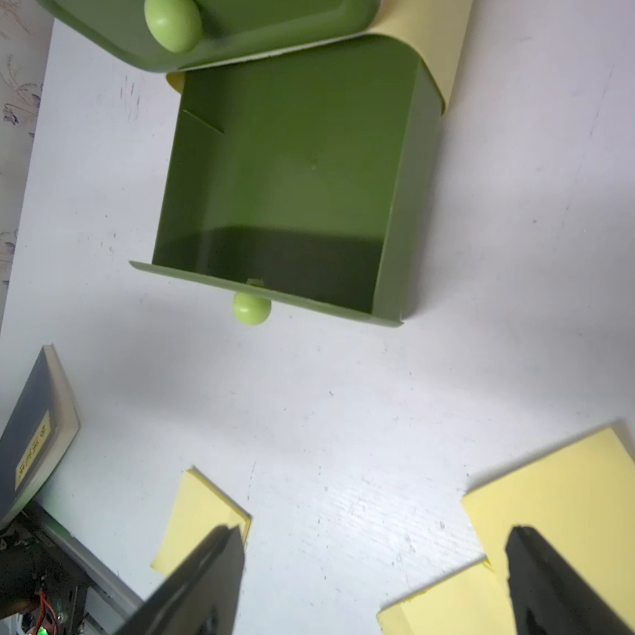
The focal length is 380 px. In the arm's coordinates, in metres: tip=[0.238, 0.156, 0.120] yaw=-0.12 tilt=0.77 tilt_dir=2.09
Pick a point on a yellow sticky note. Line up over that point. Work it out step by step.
Yellow sticky note: pixel (204, 510)
Where the gripper would land: (479, 465)
Offset right in the image ~ -0.213 m
Offset up in the image ~ -0.054 m
Image right, in the arm's axes = (cos(yaw), sin(yaw)) = (cos(-0.12), sin(-0.12)) = (0.993, -0.120)
Image up, in the arm's axes = (-sin(yaw), cos(yaw)) = (0.120, 0.993)
Move = offset right * image right + offset up * image up = -0.213 * (0.993, -0.120) + (-0.054) * (0.120, 0.993) = (-0.218, -0.028) m
New position = tip + move = (0.238, 0.156) + (-0.218, -0.028) = (0.020, 0.128) m
Distance to move = sqrt((-0.218)**2 + (-0.028)**2) = 0.220 m
Lined up already (within 0.02 m)? 0.220 >= 0.02, so no
